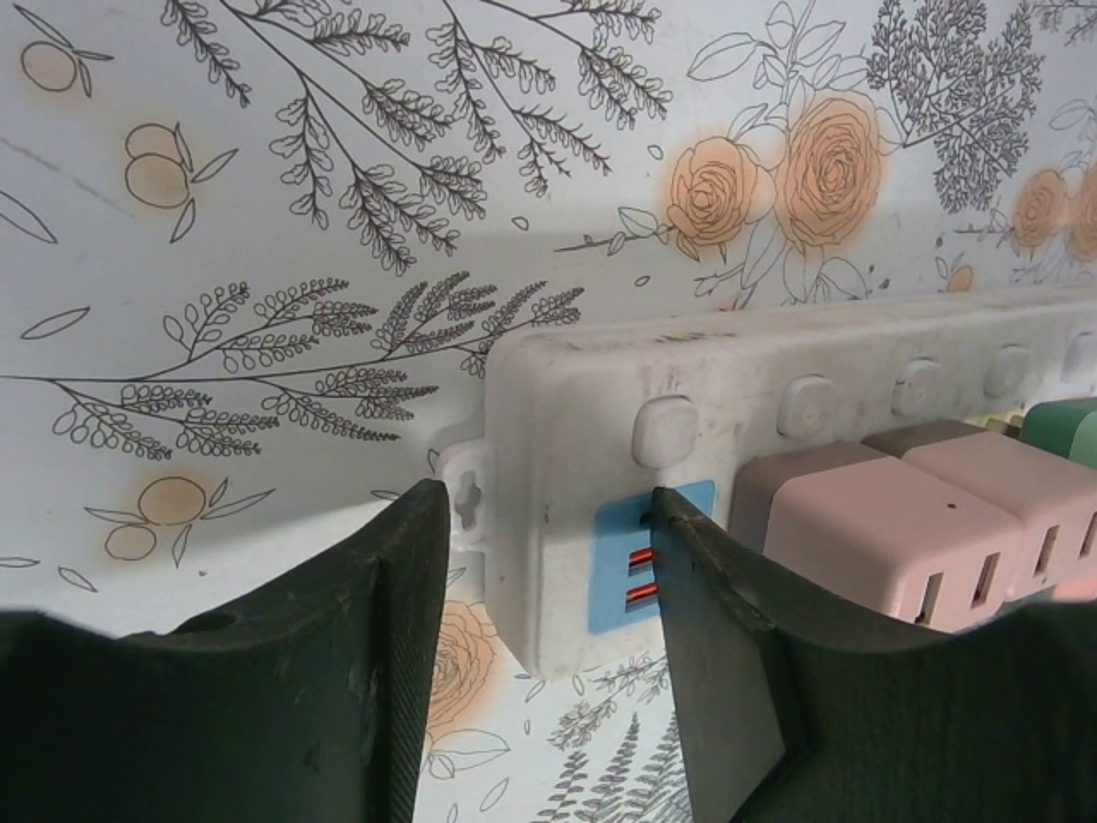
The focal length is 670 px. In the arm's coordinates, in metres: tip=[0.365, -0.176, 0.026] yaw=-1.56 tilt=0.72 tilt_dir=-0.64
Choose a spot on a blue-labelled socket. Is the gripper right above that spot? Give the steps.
Blue-labelled socket: at (633, 566)
Spot straight below the gripper: (547, 497)
Gap right in the picture ≈ 0.017 m
Gap up in the picture ≈ -0.017 m
Picture right, in the arm's axes = (cos(yaw), sin(yaw)) = (cos(-1.56), sin(-1.56)) = (0.011, -1.000)
Picture up, in the arm's axes = (-sin(yaw), cos(yaw)) = (1.000, 0.011)
Move = gap right × picture right + gap up × picture up = 0.017 × (0.011, -1.000) + (-0.017) × (1.000, 0.011) = (-0.017, -0.017) m
Target = tip + move = (0.365, -0.176) + (-0.017, -0.017) = (0.348, -0.193) m
Distance to move = √((-0.017)² + (-0.017)²) = 0.024 m
Lined up (within 0.02 m)? 0.024 ≥ 0.02, so no
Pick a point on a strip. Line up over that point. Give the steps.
Strip: at (823, 367)
Spot straight below the gripper: (547, 497)
Gap right in the picture ≈ 0.068 m
Gap up in the picture ≈ 0.024 m
Picture right, in the arm's axes = (cos(yaw), sin(yaw)) = (cos(-1.56), sin(-1.56)) = (0.011, -1.000)
Picture up, in the arm's axes = (-sin(yaw), cos(yaw)) = (1.000, 0.011)
Move = gap right × picture right + gap up × picture up = 0.068 × (0.011, -1.000) + 0.024 × (1.000, 0.011) = (0.025, -0.068) m
Target = tip + move = (0.365, -0.176) + (0.025, -0.068) = (0.390, -0.244) m
Distance to move = √(0.025² + (-0.068)²) = 0.072 m
Lined up before the move (within 0.02 m)? 0.072 ≥ 0.02, so no
